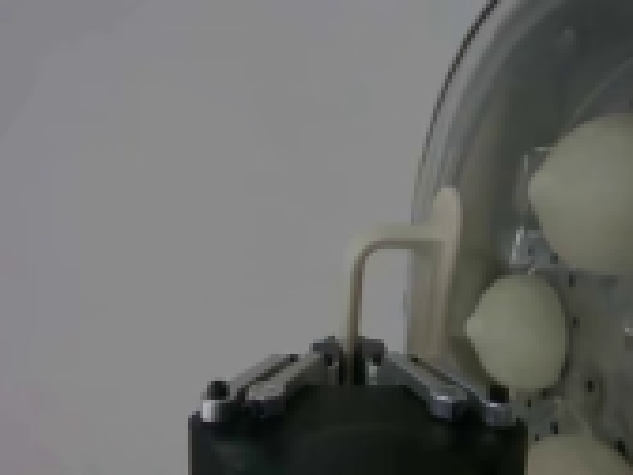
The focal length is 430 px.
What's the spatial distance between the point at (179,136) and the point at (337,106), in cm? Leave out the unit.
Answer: 17.0
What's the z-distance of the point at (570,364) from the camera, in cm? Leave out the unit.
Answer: 25.1
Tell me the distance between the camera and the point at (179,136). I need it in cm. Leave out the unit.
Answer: 45.3
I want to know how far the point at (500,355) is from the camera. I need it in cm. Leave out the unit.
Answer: 25.9
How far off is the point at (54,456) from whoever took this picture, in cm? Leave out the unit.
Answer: 53.0
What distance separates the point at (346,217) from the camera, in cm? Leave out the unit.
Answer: 47.6
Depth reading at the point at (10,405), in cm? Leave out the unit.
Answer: 51.5
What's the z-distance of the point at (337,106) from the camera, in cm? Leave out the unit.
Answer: 45.2
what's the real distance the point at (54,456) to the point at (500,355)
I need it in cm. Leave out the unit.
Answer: 55.3
